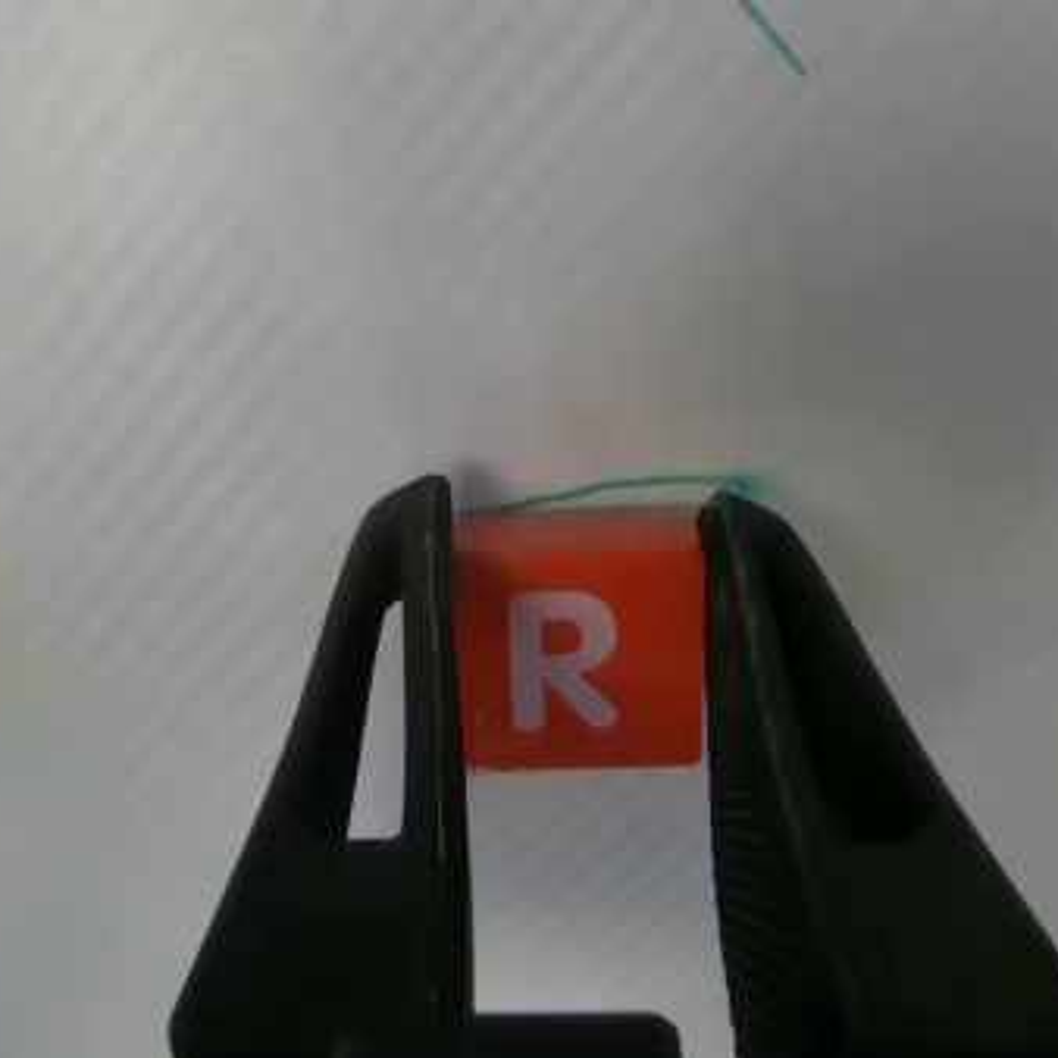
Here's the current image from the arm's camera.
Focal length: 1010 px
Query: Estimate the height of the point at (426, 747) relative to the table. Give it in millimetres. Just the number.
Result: 46
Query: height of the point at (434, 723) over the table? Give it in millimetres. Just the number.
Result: 44
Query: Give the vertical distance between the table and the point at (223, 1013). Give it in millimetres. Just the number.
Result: 71
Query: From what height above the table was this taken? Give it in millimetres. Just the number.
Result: 127
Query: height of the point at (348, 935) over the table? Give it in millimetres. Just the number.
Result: 65
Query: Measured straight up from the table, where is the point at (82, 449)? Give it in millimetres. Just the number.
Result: 0
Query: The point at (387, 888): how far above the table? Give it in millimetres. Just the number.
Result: 61
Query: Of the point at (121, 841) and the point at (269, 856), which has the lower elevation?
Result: point at (121, 841)
